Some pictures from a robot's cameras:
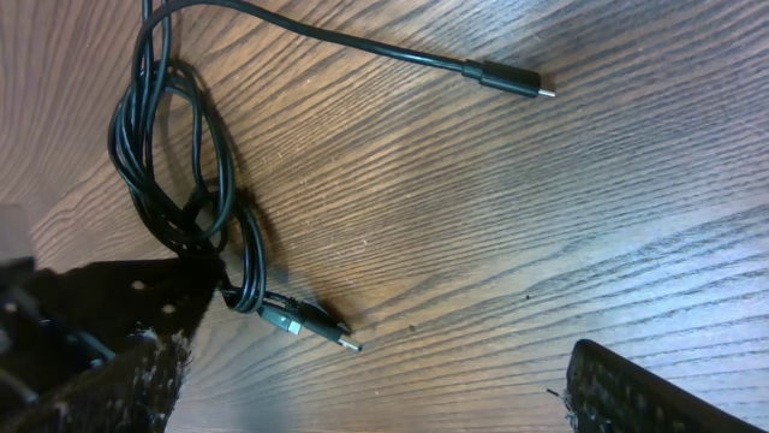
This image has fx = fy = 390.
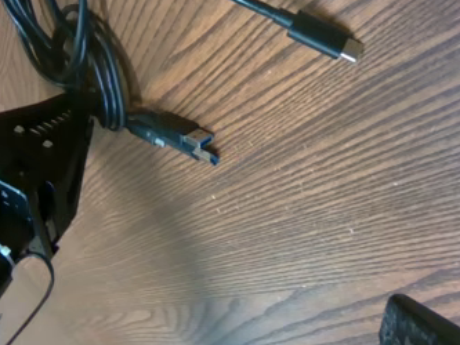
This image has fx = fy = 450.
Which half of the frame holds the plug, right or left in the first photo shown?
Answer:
Right
